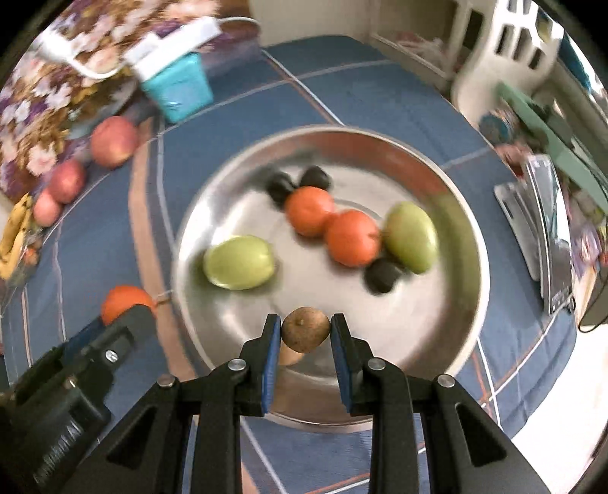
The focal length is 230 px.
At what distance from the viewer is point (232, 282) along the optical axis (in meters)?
0.16

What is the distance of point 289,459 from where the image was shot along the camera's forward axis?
5.46 inches

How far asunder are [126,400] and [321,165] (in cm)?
30.7

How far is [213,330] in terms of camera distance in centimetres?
15.7

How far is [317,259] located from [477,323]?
13.3 centimetres

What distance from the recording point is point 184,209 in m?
0.20

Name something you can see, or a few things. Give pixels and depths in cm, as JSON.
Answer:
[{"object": "brown fruit", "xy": [305, 329], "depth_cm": 11.5}, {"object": "bowl", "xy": [448, 182], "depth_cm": 15.8}]

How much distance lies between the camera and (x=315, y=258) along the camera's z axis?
185mm

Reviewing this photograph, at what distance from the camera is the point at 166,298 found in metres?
0.18

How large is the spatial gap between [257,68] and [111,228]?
1.052 feet

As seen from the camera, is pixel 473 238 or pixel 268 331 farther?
pixel 473 238

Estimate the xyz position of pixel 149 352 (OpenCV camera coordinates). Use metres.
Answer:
(-0.142, 0.084, 0.171)

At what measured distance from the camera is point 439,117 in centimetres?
22.3

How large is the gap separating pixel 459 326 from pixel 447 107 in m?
0.29

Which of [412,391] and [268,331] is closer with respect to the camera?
[412,391]

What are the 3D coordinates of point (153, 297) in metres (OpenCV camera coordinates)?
(-0.139, 0.034, 0.185)

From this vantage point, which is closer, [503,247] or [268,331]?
[268,331]

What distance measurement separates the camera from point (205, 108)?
25.3 centimetres
